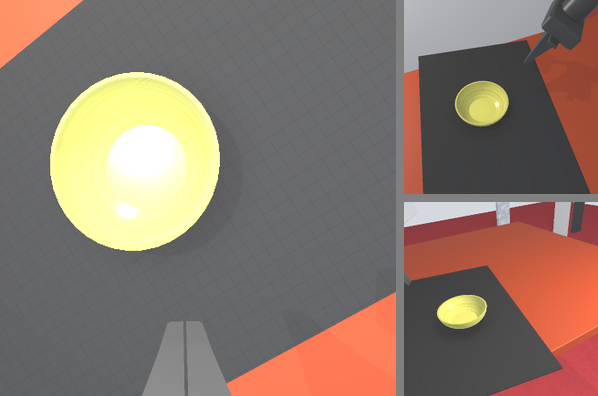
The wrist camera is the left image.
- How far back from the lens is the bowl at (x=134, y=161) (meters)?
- About 0.257 meters.
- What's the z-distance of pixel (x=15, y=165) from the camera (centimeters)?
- About 27.8 centimeters.
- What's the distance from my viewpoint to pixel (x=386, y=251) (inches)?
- About 9.1 inches.
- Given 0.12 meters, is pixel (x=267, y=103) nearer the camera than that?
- No.
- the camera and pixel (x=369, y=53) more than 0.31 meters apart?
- No.
